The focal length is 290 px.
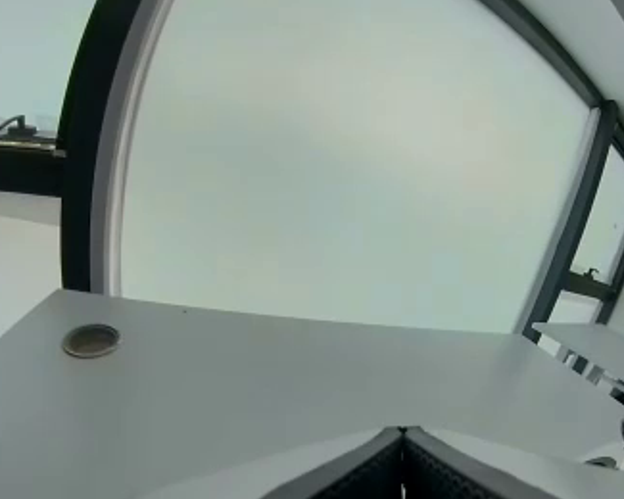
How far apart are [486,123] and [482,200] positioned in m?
0.257

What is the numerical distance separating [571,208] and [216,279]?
1.352 m

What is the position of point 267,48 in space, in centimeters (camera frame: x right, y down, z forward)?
(-12.7, -47.5, 65.6)

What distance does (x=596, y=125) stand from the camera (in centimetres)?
82.3

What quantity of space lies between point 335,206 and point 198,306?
0.444 metres

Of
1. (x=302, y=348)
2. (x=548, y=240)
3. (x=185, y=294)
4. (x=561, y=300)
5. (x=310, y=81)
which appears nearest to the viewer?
(x=302, y=348)

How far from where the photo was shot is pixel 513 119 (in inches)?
31.50

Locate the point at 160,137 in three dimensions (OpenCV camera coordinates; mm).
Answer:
(-359, -259, 670)

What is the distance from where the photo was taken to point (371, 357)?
37.4 cm

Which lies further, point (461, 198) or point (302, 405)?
point (461, 198)

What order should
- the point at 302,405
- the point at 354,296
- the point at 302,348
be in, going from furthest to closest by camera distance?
the point at 354,296, the point at 302,348, the point at 302,405

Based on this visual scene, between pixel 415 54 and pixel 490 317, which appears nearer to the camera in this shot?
pixel 415 54

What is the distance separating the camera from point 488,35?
71.1 centimetres

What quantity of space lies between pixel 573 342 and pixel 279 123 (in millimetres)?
1037

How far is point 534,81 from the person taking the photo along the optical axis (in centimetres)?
77.4

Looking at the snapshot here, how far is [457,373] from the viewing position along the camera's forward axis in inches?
14.09

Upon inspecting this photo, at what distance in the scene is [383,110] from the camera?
0.735m

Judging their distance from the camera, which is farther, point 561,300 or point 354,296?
point 561,300

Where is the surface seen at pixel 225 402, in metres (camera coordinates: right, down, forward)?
(-0.088, 0.140, 0.260)

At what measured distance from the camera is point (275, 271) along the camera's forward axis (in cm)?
79.6

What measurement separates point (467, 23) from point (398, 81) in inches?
12.81

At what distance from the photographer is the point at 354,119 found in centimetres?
73.2

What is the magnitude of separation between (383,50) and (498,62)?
41.2cm
